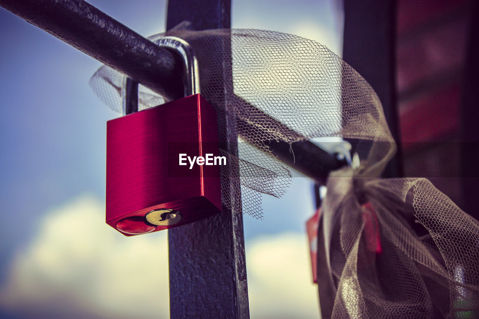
the red padlock at (164, 160) max extent (inches)	2.5
width (the red padlock at (164, 160)) (inches)	1.5
physical length of the padlock shackle at (186, 76) (inches)	1.3
object width the padlock shackle at (186, 76) (inches)	0.9
the padlock keyhole at (163, 217) major axis length (inches)	0.5
dist the padlock shackle at (186, 76) to the padlock keyhole at (163, 217) (inches)	2.0
